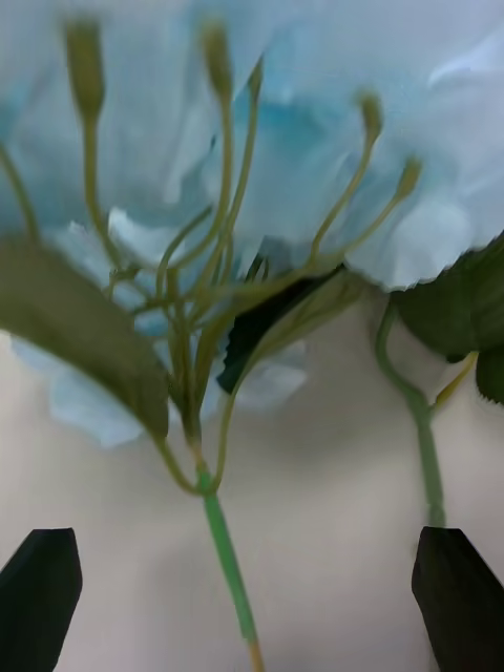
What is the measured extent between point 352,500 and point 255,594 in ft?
0.160

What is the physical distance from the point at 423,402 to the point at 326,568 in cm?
7.4

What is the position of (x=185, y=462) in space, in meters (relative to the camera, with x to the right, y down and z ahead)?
(-0.025, 0.048, 0.157)

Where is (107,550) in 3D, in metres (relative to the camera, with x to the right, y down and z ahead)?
(-0.051, 0.077, 0.147)

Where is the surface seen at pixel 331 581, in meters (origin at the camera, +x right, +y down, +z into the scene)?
(0.030, 0.089, 0.149)

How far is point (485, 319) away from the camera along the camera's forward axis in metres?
0.130

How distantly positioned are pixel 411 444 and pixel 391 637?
0.225 ft

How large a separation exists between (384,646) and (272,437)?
82 mm

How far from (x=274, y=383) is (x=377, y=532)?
0.224ft

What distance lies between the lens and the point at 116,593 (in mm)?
143

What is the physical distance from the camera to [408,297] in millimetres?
142

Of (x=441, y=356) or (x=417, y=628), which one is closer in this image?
(x=417, y=628)

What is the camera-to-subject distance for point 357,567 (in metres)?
0.151

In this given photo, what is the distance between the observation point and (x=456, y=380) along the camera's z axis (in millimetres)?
172

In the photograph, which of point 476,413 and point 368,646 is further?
point 476,413

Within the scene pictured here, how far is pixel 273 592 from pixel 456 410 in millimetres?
101

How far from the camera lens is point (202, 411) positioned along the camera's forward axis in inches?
6.41

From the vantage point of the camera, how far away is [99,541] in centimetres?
14.8

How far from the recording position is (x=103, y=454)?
15.6 centimetres

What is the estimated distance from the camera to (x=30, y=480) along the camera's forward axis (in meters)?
0.152

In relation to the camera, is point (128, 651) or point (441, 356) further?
point (441, 356)
